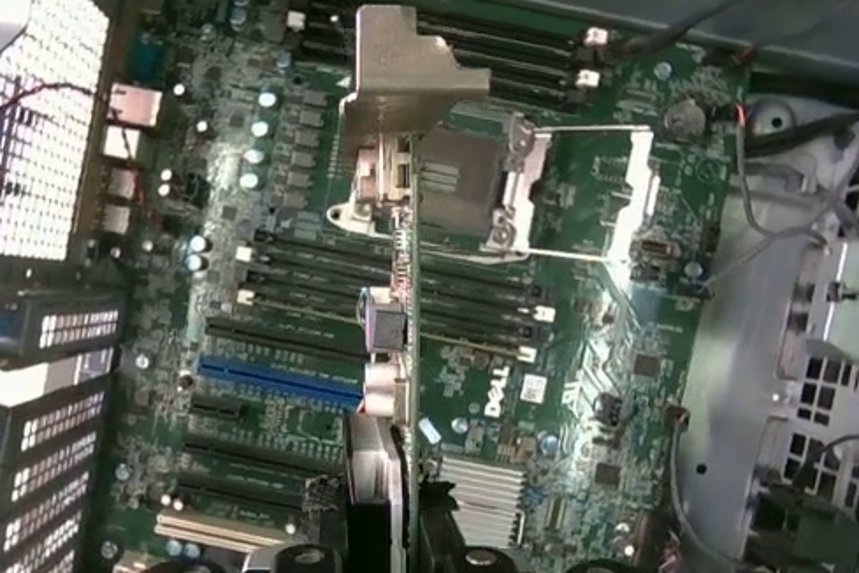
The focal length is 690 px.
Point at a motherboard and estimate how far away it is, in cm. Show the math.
Location: (573, 190)
Edge pixels: (103, 254), (695, 330)
Apparent size = sqrt((695 - 103)^2 + (330 - 254)^2) = 597 px
True size: about 29.8 cm
Depth = focal length * true size / apparent size = 690 * 29.8 / 597 = 34.4 cm
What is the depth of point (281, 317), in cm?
35.1
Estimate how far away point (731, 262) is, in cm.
34.9
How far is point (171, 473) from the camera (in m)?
0.355
